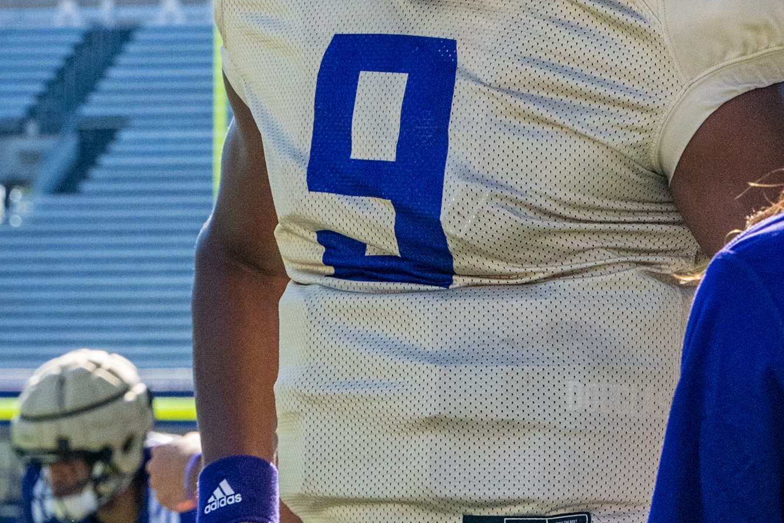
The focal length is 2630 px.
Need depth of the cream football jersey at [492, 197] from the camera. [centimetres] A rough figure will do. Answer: 185 centimetres
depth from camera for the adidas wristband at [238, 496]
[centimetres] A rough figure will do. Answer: 204 centimetres
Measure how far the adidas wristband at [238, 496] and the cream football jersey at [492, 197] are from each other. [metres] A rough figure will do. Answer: 0.36 metres
